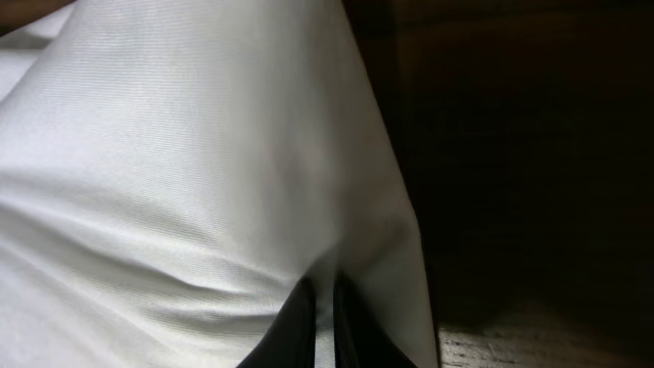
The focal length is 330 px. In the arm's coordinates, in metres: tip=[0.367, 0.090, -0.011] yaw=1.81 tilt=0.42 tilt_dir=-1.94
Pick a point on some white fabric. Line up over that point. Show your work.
White fabric: pixel (200, 180)
Going straight down, the gripper lands at: (323, 304)
Error right in the image ≈ -0.039 m
Error up in the image ≈ 0.033 m
Image right, in the arm's axes = (cos(yaw), sin(yaw)) = (cos(1.81), sin(1.81)) = (-0.237, 0.972)
Image up, in the arm's axes = (-sin(yaw), cos(yaw)) = (-0.972, -0.237)
Move = error right * image right + error up * image up = -0.039 * (-0.237, 0.972) + 0.033 * (-0.972, -0.237) = (-0.023, -0.046) m
New position = tip + move = (0.367, 0.090) + (-0.023, -0.046) = (0.344, 0.044) m
Distance to move = sqrt((-0.023)^2 + (-0.046)^2) = 0.051 m
Lined up already (within 0.02 m)? 0.051 >= 0.02, so no
